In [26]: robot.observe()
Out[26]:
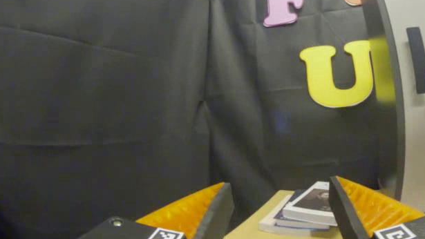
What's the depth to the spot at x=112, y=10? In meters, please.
0.735 meters
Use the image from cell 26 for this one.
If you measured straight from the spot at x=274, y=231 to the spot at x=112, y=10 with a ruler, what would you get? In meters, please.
1.067 meters
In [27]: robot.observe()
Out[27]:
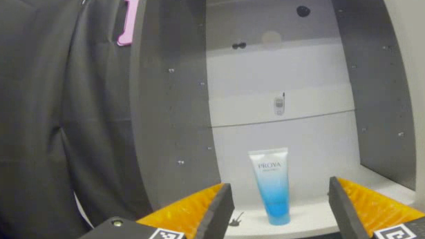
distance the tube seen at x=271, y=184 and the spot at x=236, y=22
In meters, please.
0.494 meters
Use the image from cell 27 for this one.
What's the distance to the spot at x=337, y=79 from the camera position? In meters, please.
0.486 meters
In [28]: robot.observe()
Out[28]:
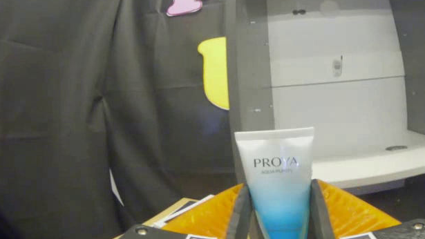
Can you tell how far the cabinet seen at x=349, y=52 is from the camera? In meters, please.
0.470 meters
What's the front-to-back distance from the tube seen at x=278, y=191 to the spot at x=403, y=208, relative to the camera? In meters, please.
0.208 meters
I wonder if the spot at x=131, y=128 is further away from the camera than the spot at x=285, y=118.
yes
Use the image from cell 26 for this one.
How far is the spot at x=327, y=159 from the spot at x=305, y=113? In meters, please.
0.271 meters
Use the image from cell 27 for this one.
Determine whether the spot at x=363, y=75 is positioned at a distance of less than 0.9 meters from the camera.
yes
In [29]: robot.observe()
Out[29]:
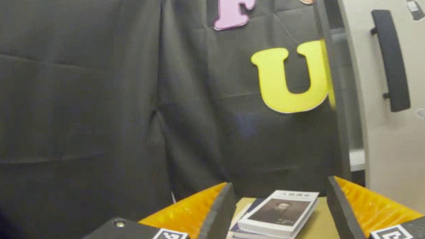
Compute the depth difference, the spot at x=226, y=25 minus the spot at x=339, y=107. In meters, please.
0.682 meters
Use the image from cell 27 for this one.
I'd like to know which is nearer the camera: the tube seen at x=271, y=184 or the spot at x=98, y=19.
the tube seen at x=271, y=184
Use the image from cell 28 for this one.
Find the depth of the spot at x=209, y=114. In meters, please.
0.891 meters
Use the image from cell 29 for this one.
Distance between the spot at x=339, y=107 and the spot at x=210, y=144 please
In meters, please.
0.795 meters
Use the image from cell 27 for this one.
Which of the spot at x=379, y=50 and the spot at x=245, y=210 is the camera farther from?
the spot at x=245, y=210
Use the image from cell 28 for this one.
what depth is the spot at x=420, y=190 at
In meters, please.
0.333 meters
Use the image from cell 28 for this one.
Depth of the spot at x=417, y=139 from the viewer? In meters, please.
0.330 meters
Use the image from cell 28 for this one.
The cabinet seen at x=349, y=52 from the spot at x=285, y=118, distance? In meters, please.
0.268 meters
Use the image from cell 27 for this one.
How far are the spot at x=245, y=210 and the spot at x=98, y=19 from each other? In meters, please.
1.199 meters
